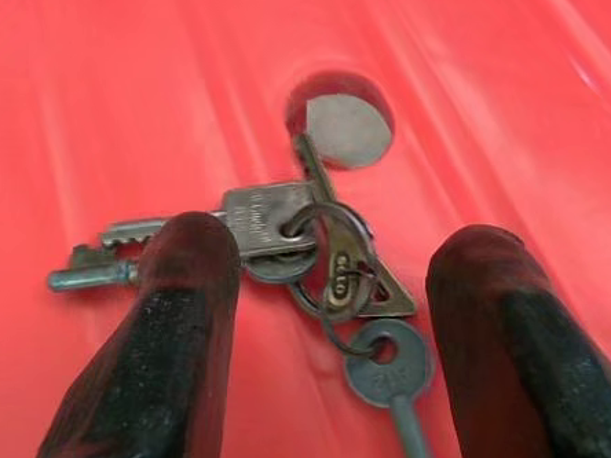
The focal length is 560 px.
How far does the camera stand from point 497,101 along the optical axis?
14.0 cm

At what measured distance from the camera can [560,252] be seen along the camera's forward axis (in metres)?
0.12

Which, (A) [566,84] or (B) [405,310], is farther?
(A) [566,84]

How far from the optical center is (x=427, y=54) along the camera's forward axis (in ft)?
0.49

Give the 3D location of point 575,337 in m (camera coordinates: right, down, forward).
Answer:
(0.031, 0.013, 0.065)

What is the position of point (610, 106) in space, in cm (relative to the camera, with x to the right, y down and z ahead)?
(7.4, -3.0, 13.7)

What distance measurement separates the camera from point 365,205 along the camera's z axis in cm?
12.8

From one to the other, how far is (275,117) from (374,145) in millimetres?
26

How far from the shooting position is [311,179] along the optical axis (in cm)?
13.1

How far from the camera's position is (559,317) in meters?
0.07

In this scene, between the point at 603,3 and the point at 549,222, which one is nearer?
the point at 549,222

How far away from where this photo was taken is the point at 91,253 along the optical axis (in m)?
0.13

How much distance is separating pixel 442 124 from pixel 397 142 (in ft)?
0.04

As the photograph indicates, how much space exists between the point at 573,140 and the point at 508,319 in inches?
3.22

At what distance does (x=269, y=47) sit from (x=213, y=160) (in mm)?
39

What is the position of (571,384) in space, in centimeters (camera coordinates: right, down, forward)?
(2.9, 1.7, 6.0)

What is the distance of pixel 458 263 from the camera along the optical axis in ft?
0.29

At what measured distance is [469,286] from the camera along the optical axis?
0.264 ft

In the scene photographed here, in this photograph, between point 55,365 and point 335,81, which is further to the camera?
point 335,81

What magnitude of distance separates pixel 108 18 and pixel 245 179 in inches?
2.74
